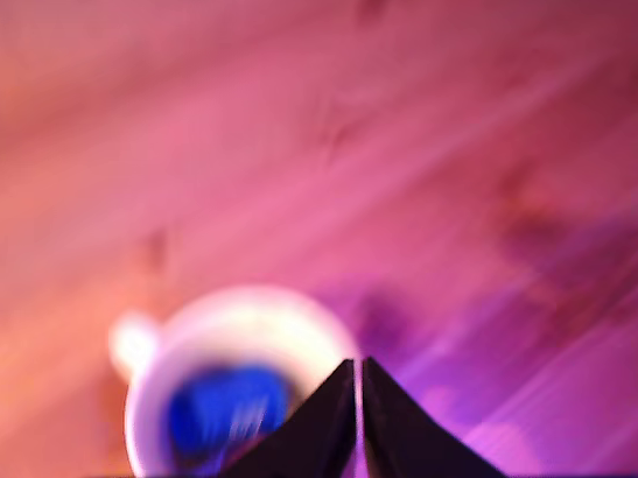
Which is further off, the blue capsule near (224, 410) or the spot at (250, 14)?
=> the spot at (250, 14)
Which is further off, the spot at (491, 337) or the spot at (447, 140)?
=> the spot at (447, 140)
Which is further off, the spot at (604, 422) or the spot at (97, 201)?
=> the spot at (97, 201)
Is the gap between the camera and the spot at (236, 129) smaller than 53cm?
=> yes
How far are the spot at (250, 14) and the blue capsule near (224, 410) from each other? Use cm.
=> 31.2cm
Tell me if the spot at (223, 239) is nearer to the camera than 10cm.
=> no
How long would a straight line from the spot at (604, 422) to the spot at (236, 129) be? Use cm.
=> 27.8cm
